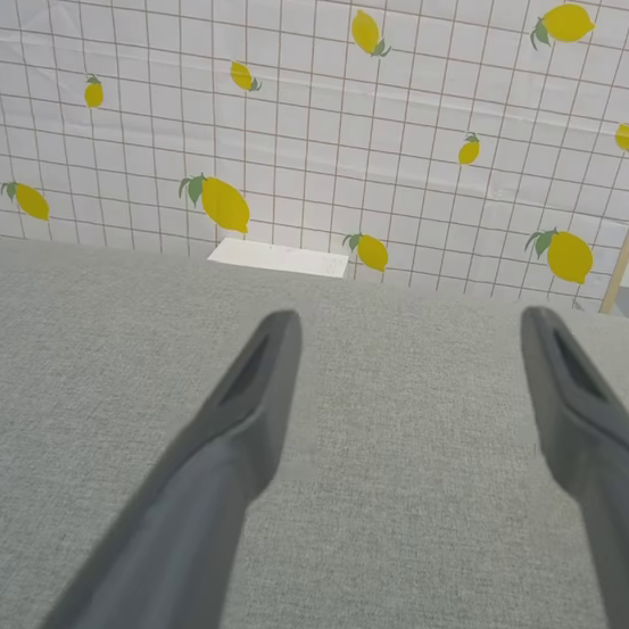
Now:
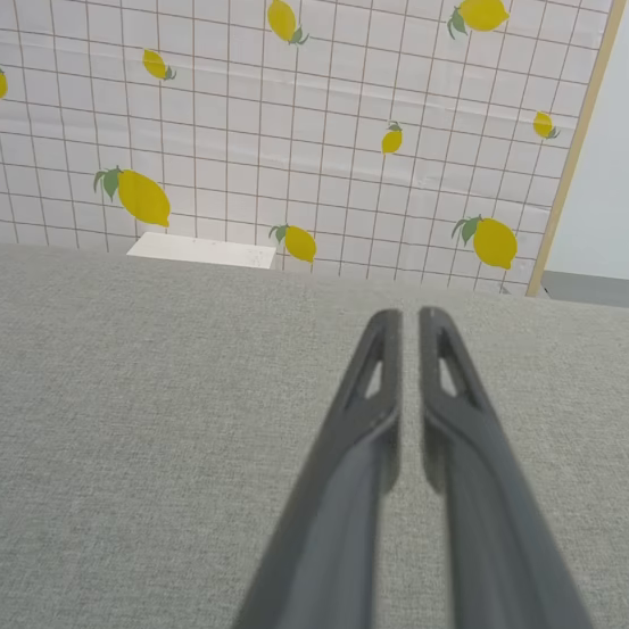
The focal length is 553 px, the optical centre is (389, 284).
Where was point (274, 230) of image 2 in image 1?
[348, 238]
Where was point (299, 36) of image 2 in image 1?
[382, 49]
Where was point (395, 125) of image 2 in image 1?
[473, 136]
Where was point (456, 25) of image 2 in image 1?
[540, 36]
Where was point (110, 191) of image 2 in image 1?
[194, 197]
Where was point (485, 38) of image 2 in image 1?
[568, 49]
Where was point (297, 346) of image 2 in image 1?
[399, 362]
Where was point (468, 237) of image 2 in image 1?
[541, 250]
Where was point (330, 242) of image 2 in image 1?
[402, 252]
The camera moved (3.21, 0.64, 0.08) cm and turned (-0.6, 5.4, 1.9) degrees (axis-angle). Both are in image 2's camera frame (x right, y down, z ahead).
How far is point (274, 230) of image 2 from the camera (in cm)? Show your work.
In image 1: (348, 238)
Lens distortion: small
With the camera's turn undone = (348, 238) rotated by (0.6, -5.4, -1.9) degrees = (293, 234)
Parallax in x = 293 − 274 = 19 px
Pixels from centre = 293 − 389 = -96 px
Depth = (focal length × move right − pixels from centre × move ahead) ÷ parallax = (553 × 3.21 − (-96) × 0.08) ÷ 19 = (1775.13 − (-7.68)) ÷ 19 = 1782.81 ÷ 19 = 93.8 cm
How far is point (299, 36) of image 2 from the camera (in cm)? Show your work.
In image 1: (382, 49)
Lens distortion: small
With the camera's turn undone = (382, 49) rotated by (0.6, -5.4, -1.9) degrees = (322, 42)
Parallax in x = 322 − 299 = 23 px
Pixels from centre = 322 − 389 = -67 px
Depth = (focal length × move right − pixels from centre × move ahead) ÷ parallax = (553 × 3.21 − (-67) × 0.08) ÷ 23 = (1775.13 − (-5.36)) ÷ 23 = 1780.49 ÷ 23 = 77.4 cm
